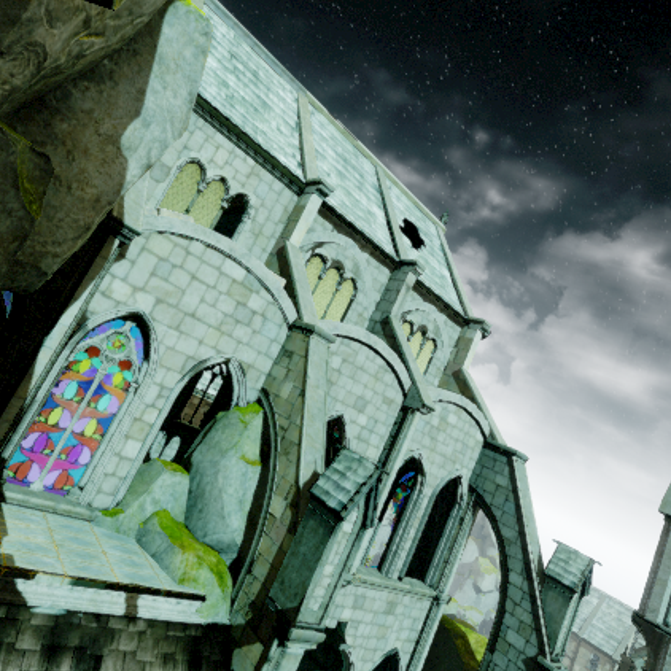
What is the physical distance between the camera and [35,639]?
29.3 feet

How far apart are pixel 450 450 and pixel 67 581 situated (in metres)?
14.9

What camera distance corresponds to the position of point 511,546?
2009 centimetres

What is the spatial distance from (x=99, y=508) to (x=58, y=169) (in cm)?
876

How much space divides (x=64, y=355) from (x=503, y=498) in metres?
17.0

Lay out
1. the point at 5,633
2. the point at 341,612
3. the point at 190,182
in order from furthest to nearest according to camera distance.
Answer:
the point at 190,182 → the point at 341,612 → the point at 5,633

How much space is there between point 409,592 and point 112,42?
66.0 ft

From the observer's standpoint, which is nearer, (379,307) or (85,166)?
(85,166)

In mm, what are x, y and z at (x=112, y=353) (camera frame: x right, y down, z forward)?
(-5355, 382, 12102)

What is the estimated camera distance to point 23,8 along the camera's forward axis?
4.60 m

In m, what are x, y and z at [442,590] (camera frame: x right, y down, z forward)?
(4.19, 9.88, 21.40)

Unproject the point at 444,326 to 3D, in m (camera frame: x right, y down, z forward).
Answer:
(5.22, -0.56, 24.82)

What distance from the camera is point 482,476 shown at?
71.8 ft

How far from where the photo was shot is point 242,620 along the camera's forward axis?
11.6 m

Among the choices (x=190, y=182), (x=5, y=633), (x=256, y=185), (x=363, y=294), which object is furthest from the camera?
(x=190, y=182)

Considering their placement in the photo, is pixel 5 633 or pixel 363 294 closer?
pixel 5 633

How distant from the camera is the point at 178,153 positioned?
15.1 m

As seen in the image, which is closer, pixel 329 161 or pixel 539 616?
pixel 539 616

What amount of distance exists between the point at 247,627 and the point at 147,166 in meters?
9.64

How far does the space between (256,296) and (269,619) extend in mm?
7525

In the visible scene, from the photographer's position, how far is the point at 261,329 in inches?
563

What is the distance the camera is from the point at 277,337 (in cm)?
1469

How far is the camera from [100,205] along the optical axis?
7.43 m
